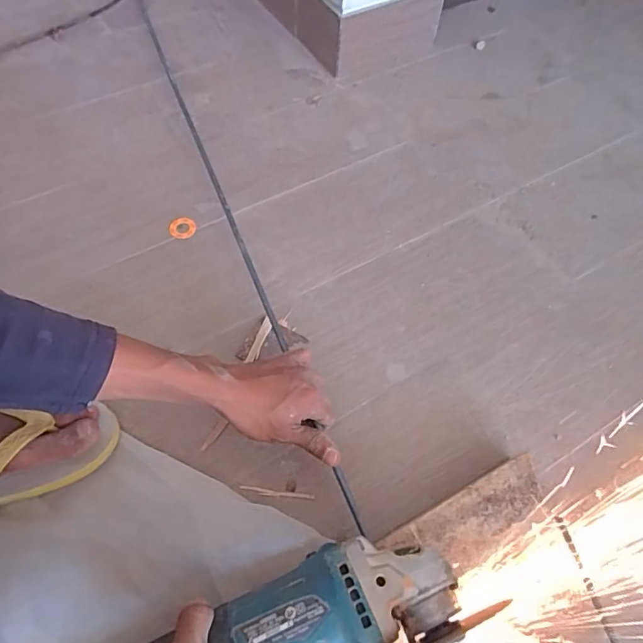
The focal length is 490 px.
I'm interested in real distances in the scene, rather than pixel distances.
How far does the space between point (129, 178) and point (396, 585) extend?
56.7cm

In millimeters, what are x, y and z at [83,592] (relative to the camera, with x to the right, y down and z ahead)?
(-187, 214, 388)

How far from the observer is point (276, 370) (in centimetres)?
43.1

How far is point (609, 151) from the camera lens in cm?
73.8

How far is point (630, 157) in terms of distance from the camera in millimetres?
735

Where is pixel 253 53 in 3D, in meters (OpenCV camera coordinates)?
(-0.109, -0.431, 0.792)

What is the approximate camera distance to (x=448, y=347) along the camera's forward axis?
1.787 feet

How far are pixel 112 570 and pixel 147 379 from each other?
0.171 meters

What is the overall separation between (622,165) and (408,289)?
0.417 m

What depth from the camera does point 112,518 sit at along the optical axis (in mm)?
418

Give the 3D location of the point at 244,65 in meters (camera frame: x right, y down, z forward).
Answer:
(-0.121, -0.403, 0.775)

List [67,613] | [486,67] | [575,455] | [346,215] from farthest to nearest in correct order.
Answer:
[486,67], [346,215], [575,455], [67,613]

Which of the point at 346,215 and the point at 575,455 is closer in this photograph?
the point at 575,455

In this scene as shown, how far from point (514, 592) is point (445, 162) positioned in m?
0.533

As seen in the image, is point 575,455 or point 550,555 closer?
point 550,555

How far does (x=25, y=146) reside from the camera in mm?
662

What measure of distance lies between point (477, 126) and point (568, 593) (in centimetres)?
62.2

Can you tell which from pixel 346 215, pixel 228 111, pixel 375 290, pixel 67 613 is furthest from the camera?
pixel 228 111

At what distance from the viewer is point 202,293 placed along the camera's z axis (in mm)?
562

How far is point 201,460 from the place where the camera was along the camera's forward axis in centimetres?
46.7

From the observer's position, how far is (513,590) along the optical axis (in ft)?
1.338

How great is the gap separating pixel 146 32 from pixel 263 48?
0.183 m

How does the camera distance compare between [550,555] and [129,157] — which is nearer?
[550,555]
